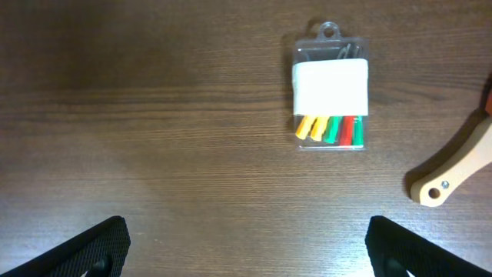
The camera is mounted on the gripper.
Identify whether the wooden handle at 433,188 is left or right of the gripper in the image.

right

Moving forward 27 cm along where it's aimed, does the hand stay short of the wooden handle at 433,188?

No

